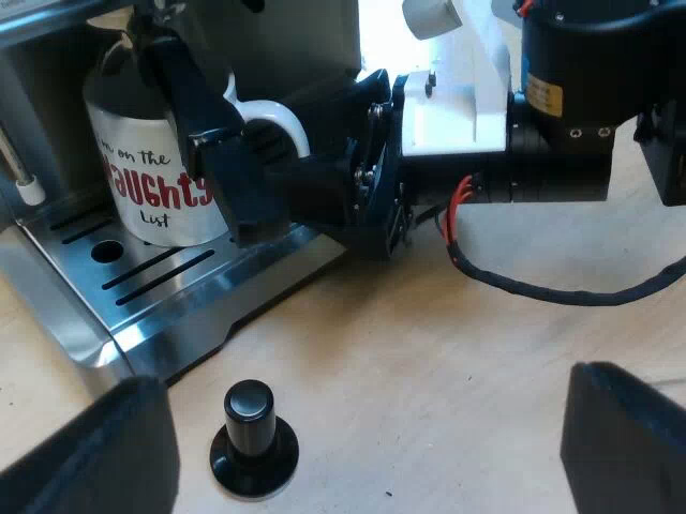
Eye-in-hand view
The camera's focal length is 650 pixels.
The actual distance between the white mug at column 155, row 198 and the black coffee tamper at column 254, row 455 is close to 15.2 cm.
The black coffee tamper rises 6.8 cm from the tabletop.
